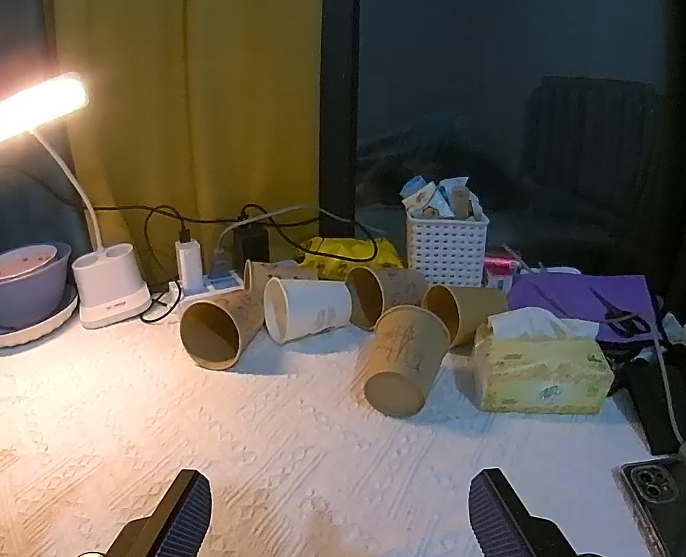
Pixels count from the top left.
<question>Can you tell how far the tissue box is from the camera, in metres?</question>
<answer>0.350 m</answer>
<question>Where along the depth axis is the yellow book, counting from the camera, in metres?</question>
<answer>I can't see the yellow book here.</answer>
